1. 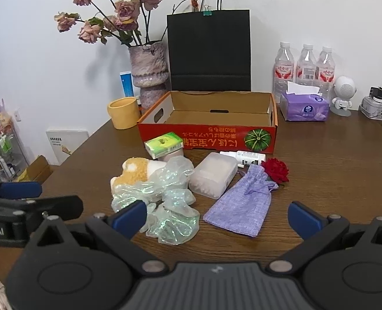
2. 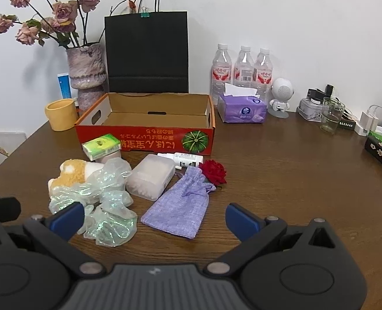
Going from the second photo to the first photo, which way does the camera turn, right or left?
left
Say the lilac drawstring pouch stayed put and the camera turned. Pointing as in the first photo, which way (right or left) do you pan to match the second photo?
right
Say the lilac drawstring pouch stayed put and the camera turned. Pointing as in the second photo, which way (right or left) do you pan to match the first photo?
left
